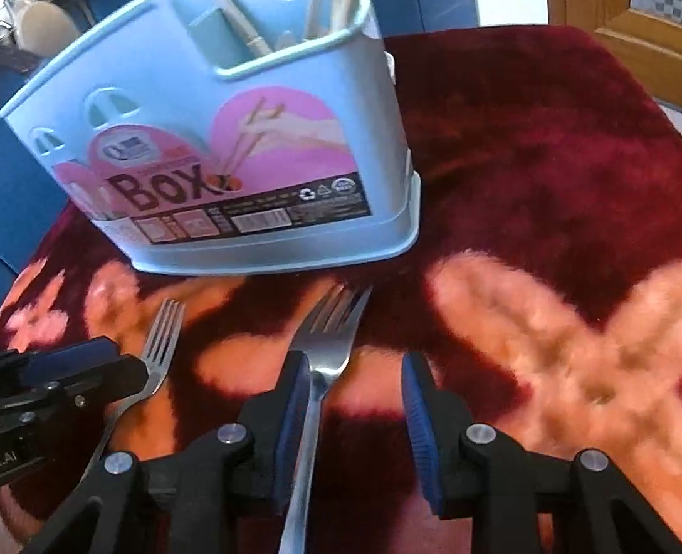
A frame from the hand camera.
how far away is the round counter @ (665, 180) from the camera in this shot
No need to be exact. 15 cm.
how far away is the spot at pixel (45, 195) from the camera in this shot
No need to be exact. 51 cm.
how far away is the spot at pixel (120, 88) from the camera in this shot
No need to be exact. 11 cm.
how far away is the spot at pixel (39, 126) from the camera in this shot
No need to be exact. 13 cm.
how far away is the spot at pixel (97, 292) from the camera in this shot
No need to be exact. 23 cm.
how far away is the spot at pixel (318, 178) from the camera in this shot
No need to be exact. 15 cm.
